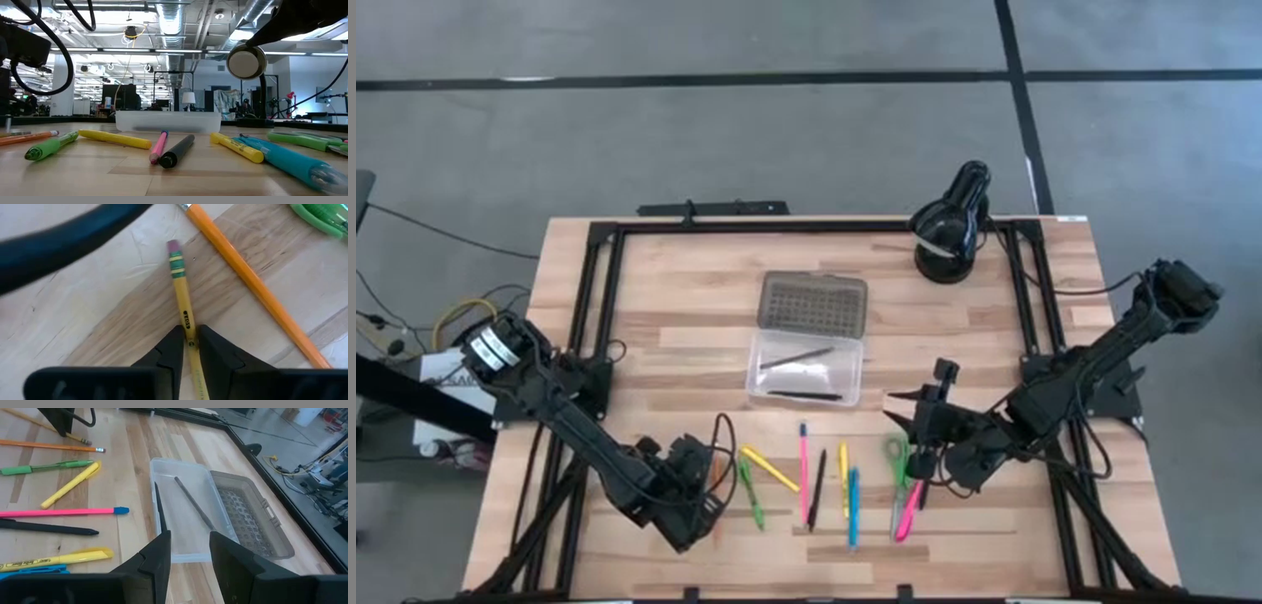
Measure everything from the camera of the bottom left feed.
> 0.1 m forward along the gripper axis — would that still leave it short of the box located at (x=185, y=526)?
Yes.
